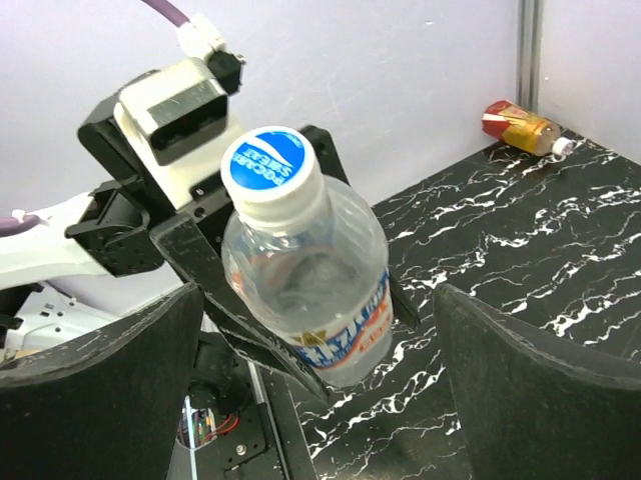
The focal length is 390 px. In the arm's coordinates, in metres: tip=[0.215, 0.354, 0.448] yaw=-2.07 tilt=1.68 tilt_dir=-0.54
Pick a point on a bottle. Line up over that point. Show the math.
Bottle: at (305, 242)
Where the gripper would land: (319, 295)
Offset right in the picture: about 0.002 m
Offset up in the picture: about 0.006 m
Picture right, in the arm's axes = (cos(yaw), sin(yaw)) = (cos(-2.07), sin(-2.07)) = (-0.479, -0.878)
Picture up, in the arm's axes = (-sin(yaw), cos(yaw)) = (0.878, -0.479)
Move = offset right * picture right + offset up * picture up = 0.002 * (-0.479, -0.878) + 0.006 * (0.878, -0.479) = (0.004, -0.005) m
Target = tip + move = (0.215, 0.354) + (0.004, -0.005) = (0.219, 0.349) m
Length of the move = sqrt(0.004^2 + (-0.005)^2) = 0.006 m
Lined up to begin with (within 0.02 m)? 0.006 < 0.02, so yes
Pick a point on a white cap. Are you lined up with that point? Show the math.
White cap: at (272, 177)
Where the gripper would land: (319, 295)
Offset right in the picture: about 0.003 m
Offset up in the picture: about 0.004 m
Picture right, in the arm's axes = (cos(yaw), sin(yaw)) = (cos(-2.07), sin(-2.07)) = (-0.479, -0.878)
Picture up, in the arm's axes = (-sin(yaw), cos(yaw)) = (0.878, -0.479)
Move = offset right * picture right + offset up * picture up = 0.003 * (-0.479, -0.878) + 0.004 * (0.878, -0.479) = (0.002, -0.005) m
Target = tip + move = (0.215, 0.354) + (0.002, -0.005) = (0.217, 0.349) m
Length of the move = sqrt(0.002^2 + (-0.005)^2) = 0.005 m
Lined up (within 0.02 m)? 0.005 < 0.02, so yes
